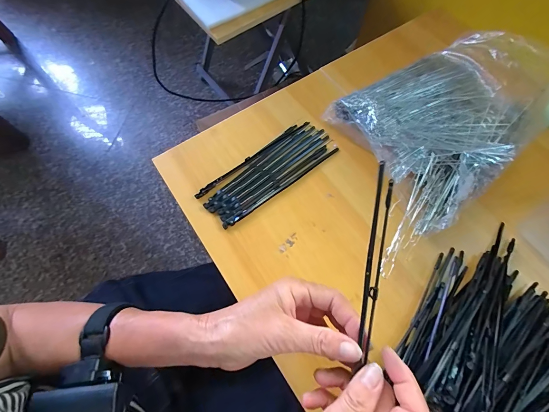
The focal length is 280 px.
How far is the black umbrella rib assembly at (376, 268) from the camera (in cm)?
22.7
